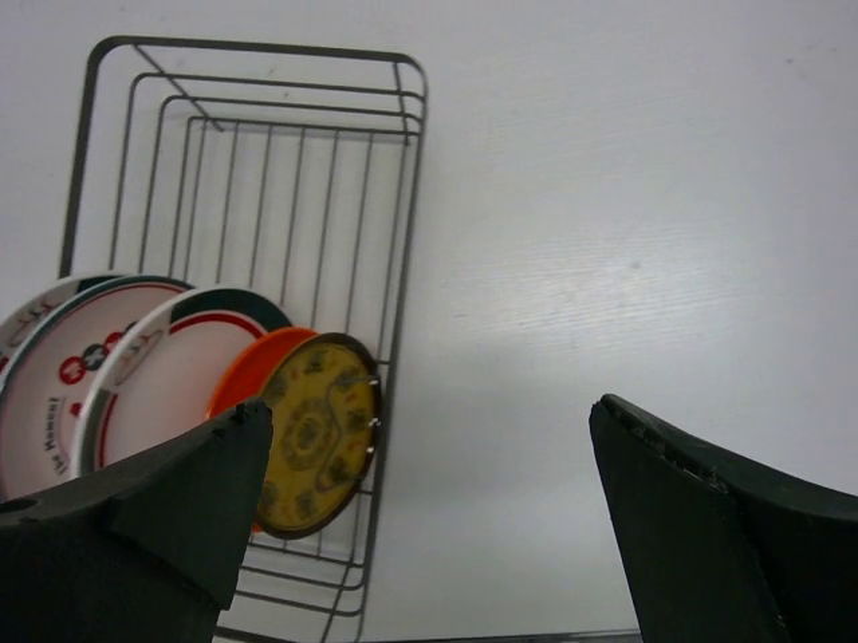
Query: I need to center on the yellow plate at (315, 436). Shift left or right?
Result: left
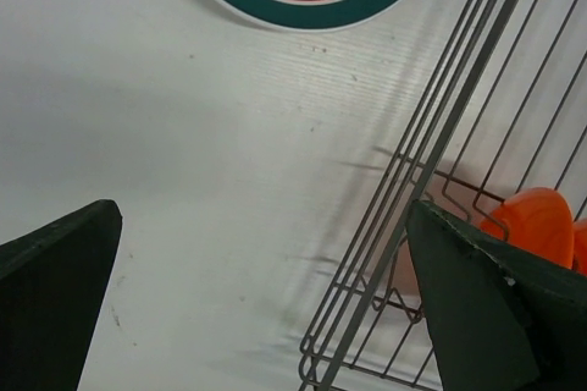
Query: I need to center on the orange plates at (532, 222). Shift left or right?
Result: right
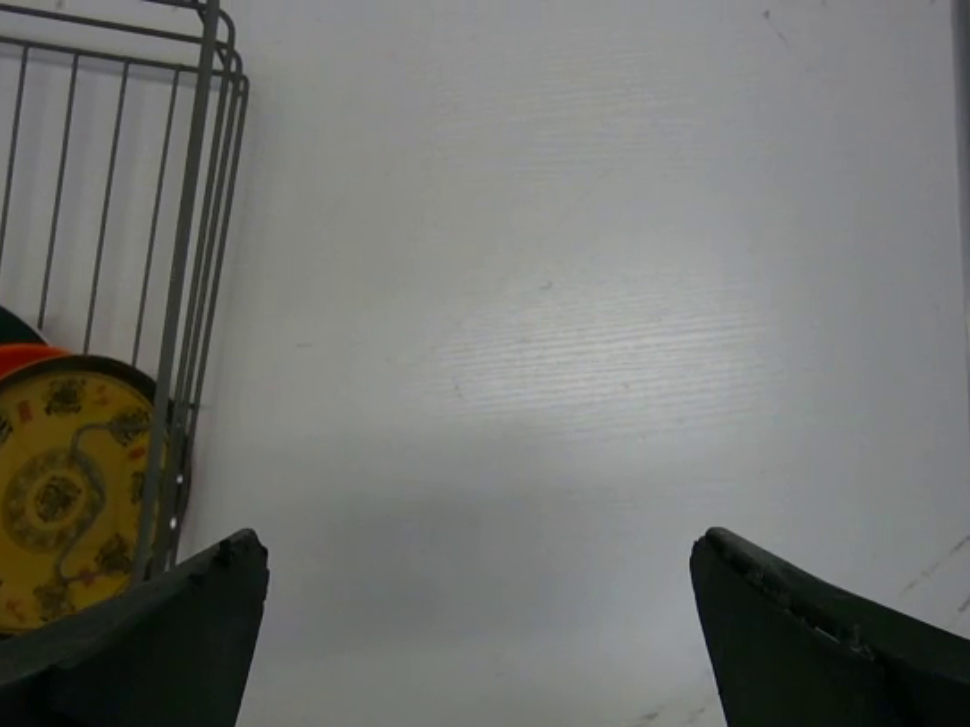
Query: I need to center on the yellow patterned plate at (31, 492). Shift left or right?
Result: left
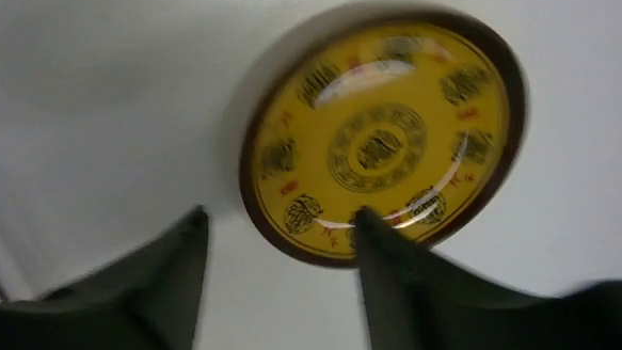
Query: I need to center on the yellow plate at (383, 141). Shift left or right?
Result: right
